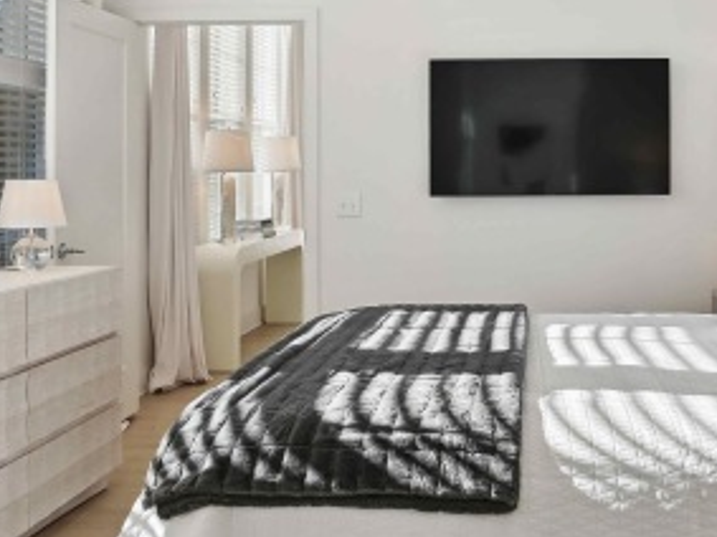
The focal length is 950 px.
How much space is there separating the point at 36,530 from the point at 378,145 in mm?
2300

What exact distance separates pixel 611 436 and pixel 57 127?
3.15 m

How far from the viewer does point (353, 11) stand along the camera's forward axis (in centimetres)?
487

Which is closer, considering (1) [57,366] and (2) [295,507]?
(2) [295,507]

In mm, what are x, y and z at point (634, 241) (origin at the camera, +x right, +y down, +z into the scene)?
(1413, -130, 4683)

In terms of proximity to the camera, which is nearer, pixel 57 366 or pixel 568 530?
pixel 568 530

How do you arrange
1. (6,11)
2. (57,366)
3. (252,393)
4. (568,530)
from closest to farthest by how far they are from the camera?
1. (568,530)
2. (252,393)
3. (57,366)
4. (6,11)

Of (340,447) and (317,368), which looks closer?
(340,447)

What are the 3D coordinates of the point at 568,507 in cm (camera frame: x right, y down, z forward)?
(42, 47, 188)

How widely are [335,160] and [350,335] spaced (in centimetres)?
198

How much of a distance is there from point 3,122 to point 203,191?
263cm

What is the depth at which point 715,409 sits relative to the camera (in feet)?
6.78

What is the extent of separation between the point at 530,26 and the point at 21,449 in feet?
9.59

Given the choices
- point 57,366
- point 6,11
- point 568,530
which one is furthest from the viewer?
point 6,11

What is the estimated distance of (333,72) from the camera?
4920 millimetres

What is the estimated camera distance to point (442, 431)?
205cm

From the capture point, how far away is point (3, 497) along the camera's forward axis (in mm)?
3362

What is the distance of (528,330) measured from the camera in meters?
3.16

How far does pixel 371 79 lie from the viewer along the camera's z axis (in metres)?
4.89

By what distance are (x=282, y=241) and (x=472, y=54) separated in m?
3.10

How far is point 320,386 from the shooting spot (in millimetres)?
2423

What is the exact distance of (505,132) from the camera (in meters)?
4.76

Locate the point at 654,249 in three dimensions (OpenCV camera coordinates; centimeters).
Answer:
(152, -9, 467)
